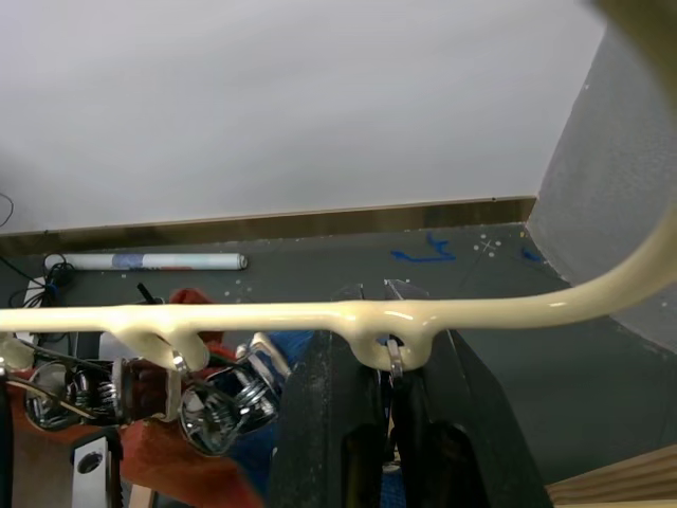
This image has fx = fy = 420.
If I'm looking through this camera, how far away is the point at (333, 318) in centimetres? 7 cm
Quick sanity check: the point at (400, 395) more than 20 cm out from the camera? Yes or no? no
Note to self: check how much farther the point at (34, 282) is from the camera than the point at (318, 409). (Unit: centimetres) 97 cm
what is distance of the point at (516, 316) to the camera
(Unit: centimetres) 7 cm
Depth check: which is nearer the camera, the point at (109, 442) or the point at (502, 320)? the point at (502, 320)
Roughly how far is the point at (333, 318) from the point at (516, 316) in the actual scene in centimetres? 3 cm
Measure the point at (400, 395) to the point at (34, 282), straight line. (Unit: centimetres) 125 cm
